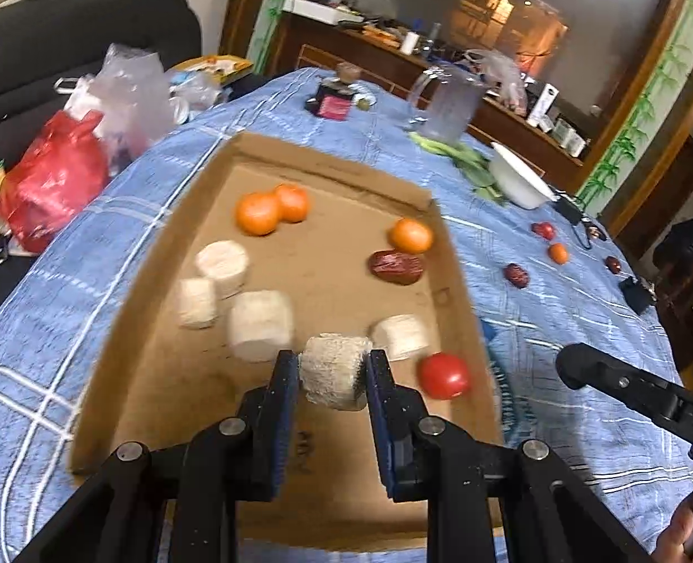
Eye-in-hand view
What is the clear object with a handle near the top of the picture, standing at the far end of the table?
A clear jug or pitcher
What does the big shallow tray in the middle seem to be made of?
It seems to be made of brown cardboard.
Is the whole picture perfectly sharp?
No, it's a bit blurry
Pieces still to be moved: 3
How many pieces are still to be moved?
3 pieces
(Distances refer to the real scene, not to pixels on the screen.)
dist the spot at pixel column 358, row 313 to the spot at pixel column 104, row 245?
18.0 centimeters
What distance is the cardboard tray seen at column 200, row 207 from the camera at?
23.1 centimeters
